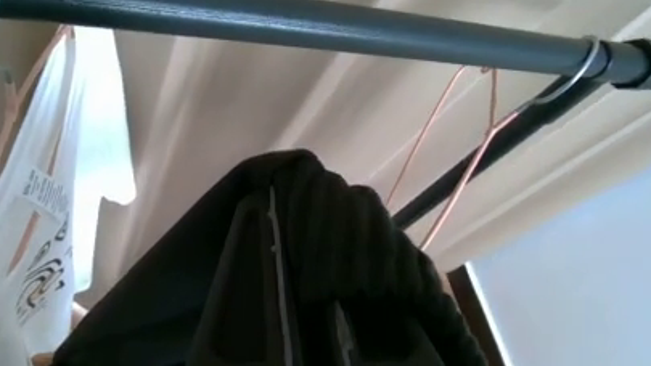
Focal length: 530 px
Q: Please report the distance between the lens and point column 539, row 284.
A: 151 cm.
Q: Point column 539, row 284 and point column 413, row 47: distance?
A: 142 cm.
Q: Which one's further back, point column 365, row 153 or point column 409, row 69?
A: Point column 365, row 153.
